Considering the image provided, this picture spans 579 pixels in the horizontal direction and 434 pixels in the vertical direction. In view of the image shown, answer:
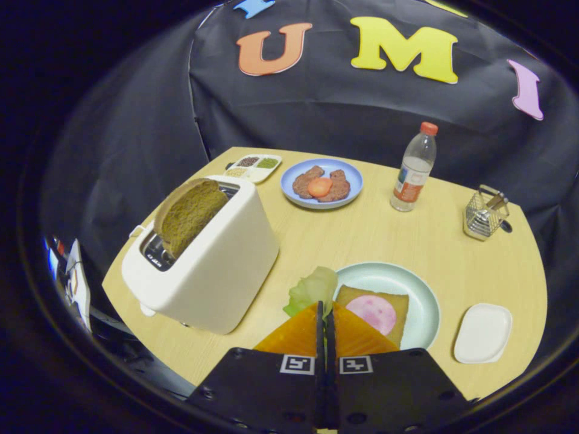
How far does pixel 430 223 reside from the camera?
35.4cm

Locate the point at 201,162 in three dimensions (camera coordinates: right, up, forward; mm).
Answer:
(-454, 307, 867)

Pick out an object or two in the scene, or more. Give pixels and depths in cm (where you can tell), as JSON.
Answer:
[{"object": "pink round ham slice", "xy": [371, 312], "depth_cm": 22.0}, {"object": "pale green leafy greens", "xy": [312, 290]}, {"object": "brown bread slice", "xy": [189, 214], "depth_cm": 17.9}, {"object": "round pale green plate", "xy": [421, 295], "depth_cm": 22.6}]

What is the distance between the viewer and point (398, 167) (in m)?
0.626

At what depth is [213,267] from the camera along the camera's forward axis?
195mm

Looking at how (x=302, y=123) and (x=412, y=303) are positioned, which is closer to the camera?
(x=412, y=303)

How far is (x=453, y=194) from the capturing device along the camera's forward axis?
41.0 centimetres

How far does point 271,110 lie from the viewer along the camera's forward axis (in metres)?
0.643

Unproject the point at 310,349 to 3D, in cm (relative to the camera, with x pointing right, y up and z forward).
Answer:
(0.6, -7.5, 7.4)

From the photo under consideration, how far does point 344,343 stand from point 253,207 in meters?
0.197

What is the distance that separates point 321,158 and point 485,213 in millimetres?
460

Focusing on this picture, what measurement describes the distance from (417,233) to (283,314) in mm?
320

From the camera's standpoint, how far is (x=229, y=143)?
0.817 m

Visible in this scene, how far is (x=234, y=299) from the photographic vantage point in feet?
0.765

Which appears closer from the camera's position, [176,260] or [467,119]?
[176,260]

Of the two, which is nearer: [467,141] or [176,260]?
[176,260]

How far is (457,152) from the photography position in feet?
1.503

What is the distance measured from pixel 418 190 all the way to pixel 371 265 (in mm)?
216
